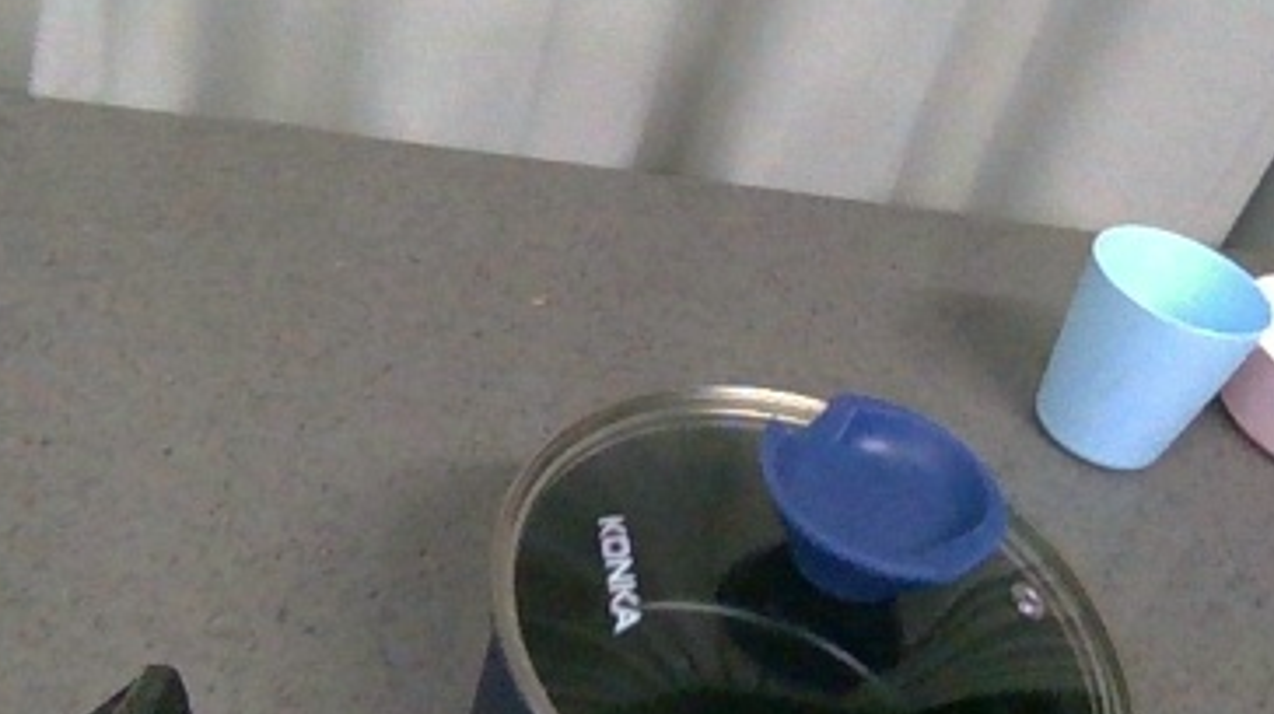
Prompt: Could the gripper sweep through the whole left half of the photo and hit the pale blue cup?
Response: No.

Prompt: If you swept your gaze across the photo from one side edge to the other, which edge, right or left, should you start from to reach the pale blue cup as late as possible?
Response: Left.

